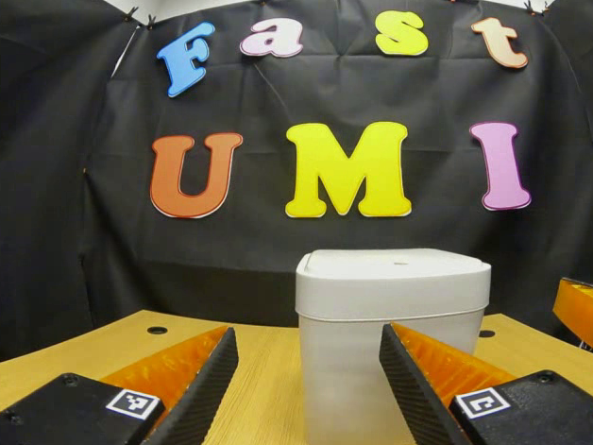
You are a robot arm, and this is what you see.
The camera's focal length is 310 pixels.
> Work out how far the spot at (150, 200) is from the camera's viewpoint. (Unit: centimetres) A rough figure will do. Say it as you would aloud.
eighty-four centimetres
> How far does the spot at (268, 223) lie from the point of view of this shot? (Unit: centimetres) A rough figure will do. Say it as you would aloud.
seventy-nine centimetres
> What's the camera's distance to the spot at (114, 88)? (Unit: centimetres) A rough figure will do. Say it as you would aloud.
ninety centimetres
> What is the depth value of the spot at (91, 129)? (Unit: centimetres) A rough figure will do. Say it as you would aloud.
eighty-seven centimetres
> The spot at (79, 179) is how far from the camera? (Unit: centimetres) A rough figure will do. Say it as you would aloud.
eighty-four centimetres
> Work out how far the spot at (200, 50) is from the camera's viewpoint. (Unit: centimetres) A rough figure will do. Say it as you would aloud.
eighty-seven centimetres
